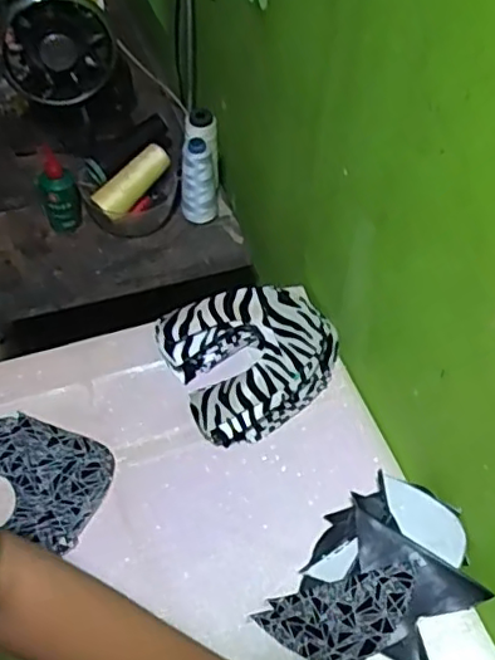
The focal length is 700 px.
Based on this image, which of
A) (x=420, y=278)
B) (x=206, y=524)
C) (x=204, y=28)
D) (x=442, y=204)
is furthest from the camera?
(x=204, y=28)

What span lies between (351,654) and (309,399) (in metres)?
0.280

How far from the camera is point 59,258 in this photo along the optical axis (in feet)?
3.119

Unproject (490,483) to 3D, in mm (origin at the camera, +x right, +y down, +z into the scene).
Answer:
(211, 132, 589)

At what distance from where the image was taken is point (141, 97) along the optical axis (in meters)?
1.096

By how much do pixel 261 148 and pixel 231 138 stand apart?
103mm

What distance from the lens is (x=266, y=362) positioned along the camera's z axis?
0.745m

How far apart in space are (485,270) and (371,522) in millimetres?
274

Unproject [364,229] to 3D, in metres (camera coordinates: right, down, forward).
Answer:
(0.117, -0.098, 0.701)

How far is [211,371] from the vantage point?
80.8 cm

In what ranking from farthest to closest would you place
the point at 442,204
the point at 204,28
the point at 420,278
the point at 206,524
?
the point at 204,28 > the point at 206,524 > the point at 420,278 > the point at 442,204

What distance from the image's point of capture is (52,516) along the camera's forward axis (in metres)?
0.680

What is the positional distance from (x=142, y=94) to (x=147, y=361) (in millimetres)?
475

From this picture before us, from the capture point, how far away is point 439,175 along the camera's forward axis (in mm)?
548

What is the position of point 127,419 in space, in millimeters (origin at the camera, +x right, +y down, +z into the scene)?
(-131, 99, 771)

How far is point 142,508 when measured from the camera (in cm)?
72.5

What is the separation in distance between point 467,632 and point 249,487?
260 mm

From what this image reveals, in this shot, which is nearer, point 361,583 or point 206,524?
point 361,583

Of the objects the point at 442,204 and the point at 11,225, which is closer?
the point at 442,204

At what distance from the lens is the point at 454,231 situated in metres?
0.552

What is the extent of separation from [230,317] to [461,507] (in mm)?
316

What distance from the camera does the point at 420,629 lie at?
24.57 inches

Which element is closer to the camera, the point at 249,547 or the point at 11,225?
the point at 249,547
